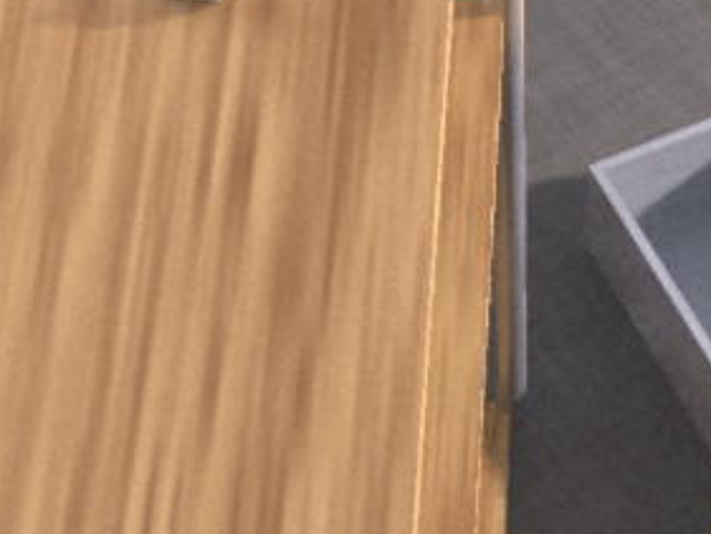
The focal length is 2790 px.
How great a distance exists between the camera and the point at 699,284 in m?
1.27

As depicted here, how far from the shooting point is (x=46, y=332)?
24.02 inches

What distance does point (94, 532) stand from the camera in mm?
580

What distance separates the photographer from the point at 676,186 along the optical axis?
1.28 meters
